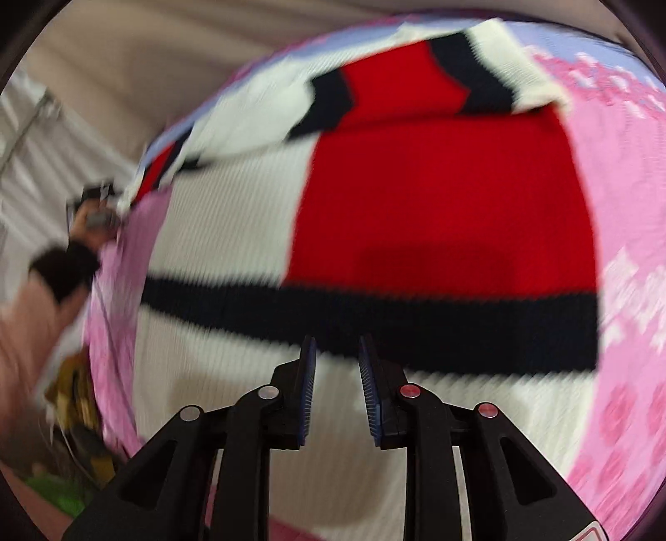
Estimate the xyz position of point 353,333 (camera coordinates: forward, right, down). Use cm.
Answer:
(18.1, 1.4, 3.7)

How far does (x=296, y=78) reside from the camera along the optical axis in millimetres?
339

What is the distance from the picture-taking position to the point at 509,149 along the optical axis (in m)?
0.166

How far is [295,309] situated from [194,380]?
5.59 inches

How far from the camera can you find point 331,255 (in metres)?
0.207

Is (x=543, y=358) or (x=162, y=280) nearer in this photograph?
(x=543, y=358)

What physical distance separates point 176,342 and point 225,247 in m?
0.126

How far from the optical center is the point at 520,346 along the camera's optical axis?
0.132 metres

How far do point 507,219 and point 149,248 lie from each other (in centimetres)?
48.2

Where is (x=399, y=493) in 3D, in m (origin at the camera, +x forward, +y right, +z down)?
(0.130, 0.046, 0.148)

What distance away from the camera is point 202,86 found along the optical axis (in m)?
0.528

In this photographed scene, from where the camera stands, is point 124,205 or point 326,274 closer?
point 326,274

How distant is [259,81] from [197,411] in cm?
56.4

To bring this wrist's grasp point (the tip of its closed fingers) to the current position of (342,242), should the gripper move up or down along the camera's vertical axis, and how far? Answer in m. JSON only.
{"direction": "up", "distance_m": 0.068}

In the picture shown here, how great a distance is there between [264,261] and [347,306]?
3.69 inches

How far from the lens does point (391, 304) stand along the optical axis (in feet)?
0.579

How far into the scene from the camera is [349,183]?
22.1 cm

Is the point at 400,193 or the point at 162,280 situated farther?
the point at 162,280

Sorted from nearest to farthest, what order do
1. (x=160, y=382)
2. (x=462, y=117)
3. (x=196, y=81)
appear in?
1. (x=462, y=117)
2. (x=160, y=382)
3. (x=196, y=81)

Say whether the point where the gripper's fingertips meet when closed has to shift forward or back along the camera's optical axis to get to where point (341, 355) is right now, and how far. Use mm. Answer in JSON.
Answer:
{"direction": "forward", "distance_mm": 50}

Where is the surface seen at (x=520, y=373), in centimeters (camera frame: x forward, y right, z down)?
(12.6, 12.0, 5.9)

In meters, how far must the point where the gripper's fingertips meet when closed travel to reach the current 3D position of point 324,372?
0.059

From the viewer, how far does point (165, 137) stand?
553 millimetres

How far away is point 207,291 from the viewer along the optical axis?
0.255 m

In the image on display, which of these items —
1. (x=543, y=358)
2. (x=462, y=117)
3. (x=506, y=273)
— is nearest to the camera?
(x=543, y=358)

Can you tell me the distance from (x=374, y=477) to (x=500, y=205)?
0.718 ft

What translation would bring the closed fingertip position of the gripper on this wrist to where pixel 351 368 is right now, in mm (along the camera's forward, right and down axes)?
(44, 11, 24)
